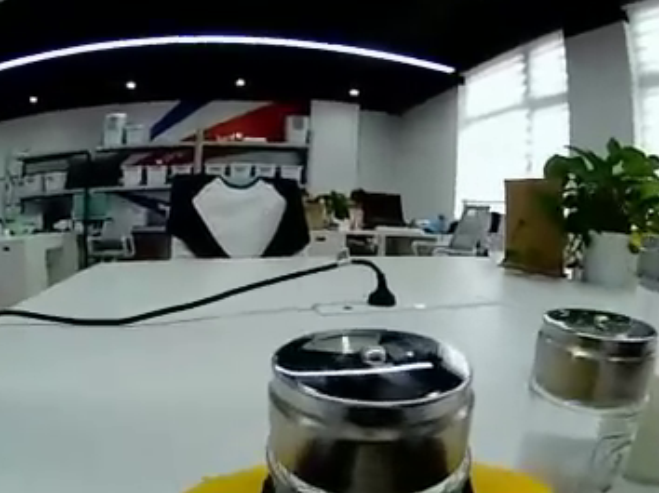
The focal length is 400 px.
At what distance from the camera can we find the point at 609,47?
2.070 meters

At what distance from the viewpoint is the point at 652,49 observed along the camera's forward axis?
68.39 inches

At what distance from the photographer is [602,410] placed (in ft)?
0.282

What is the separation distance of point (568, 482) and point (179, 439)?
0.184 metres

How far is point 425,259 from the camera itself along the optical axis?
1.055 metres

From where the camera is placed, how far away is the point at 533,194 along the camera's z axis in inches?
35.47

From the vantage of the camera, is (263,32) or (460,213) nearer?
(263,32)

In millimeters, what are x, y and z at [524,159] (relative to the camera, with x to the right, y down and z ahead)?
(1734, -844, 3191)

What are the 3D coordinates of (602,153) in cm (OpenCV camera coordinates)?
(191.3, -74.1, 226.0)

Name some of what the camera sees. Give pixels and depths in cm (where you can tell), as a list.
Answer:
- seasoning bottle (369, 479): 6.5 cm
- white table (41, 432)

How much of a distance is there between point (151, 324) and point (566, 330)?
0.400m

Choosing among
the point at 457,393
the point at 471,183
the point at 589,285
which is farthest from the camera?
the point at 471,183

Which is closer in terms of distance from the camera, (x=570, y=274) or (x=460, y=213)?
(x=570, y=274)

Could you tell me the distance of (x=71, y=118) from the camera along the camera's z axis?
4369mm

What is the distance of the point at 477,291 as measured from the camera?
2.037 ft

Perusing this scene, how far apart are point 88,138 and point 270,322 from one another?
17.876 feet

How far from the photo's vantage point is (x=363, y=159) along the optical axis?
17.868ft

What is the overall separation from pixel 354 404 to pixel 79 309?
507 mm
